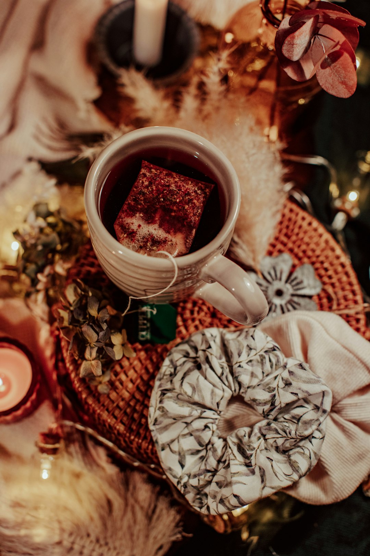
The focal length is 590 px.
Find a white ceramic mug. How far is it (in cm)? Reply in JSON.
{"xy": [190, 265], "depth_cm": 30.5}
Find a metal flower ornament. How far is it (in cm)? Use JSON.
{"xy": [287, 285], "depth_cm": 41.1}
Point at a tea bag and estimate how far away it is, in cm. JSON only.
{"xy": [162, 211], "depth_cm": 33.9}
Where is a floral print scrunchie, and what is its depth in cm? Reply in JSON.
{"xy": [247, 446], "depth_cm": 33.6}
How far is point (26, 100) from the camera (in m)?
0.506
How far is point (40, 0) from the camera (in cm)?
52.1
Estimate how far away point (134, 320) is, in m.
0.385
